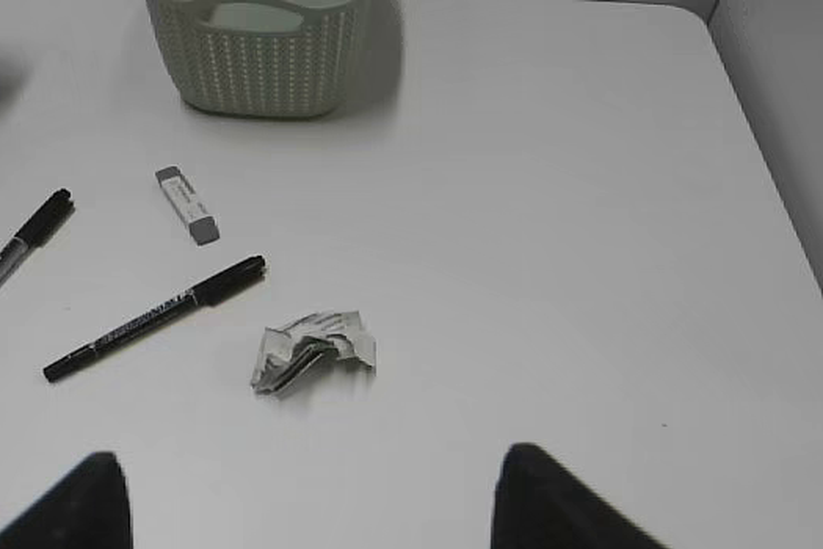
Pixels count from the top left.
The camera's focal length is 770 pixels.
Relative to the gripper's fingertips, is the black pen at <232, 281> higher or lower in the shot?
Higher
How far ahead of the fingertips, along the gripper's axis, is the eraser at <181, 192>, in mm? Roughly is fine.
387 millimetres
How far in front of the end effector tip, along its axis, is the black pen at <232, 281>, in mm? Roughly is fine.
322 millimetres
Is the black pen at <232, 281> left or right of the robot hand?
Left
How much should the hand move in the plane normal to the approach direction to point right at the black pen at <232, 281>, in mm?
43 millimetres left, 76 millimetres down
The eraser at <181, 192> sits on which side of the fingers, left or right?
Left
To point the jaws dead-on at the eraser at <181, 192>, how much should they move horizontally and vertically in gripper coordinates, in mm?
78 millimetres left, 39 millimetres down
